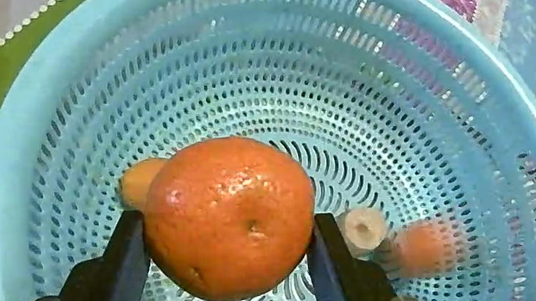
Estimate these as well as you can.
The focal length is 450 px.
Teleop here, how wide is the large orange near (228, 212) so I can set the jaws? About 4.2 cm.
